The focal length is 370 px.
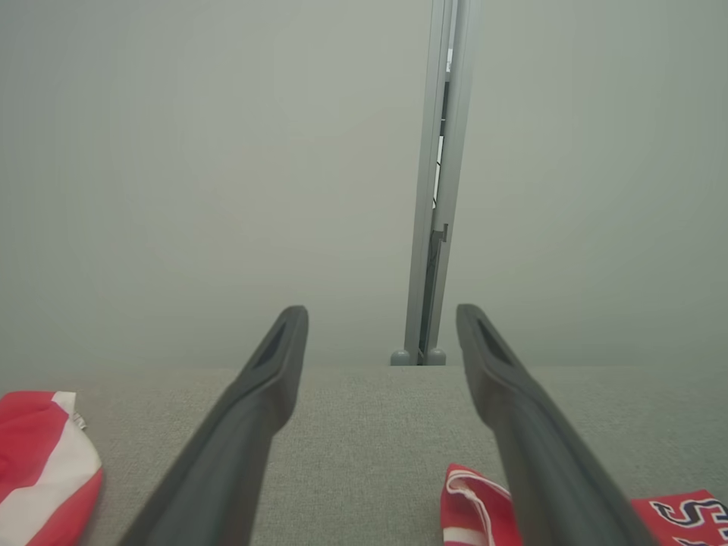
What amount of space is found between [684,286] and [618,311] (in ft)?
0.480

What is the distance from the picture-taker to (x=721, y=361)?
773 millimetres

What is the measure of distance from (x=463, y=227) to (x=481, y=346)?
630 millimetres

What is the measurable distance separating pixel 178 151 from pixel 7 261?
38.4 cm

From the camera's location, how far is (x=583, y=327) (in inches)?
29.41

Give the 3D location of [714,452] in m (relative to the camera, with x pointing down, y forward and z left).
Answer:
(0.163, 0.300, -0.319)

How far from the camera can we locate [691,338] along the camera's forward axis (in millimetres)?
755

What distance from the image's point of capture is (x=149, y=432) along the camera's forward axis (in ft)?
1.084

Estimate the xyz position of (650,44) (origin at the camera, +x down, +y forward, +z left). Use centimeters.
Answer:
(-38.5, 59.1, -47.8)

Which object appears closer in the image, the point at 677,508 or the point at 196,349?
the point at 677,508

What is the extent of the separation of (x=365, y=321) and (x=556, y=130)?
1.600 ft

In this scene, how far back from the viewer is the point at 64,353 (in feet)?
2.425

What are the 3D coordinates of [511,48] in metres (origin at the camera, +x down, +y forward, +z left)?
(-0.365, 0.598, -0.239)

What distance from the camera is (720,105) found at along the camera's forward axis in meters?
0.616

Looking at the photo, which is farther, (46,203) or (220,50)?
(46,203)

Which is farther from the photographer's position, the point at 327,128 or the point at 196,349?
the point at 196,349

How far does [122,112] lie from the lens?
614 millimetres

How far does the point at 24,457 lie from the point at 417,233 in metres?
0.577

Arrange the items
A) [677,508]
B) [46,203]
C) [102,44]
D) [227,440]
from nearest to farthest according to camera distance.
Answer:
[227,440], [677,508], [102,44], [46,203]

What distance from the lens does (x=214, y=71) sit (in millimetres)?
598

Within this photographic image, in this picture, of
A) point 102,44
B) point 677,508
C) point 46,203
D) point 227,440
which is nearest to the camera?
point 227,440

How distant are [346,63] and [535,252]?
18.53 inches

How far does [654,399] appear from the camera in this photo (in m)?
0.392
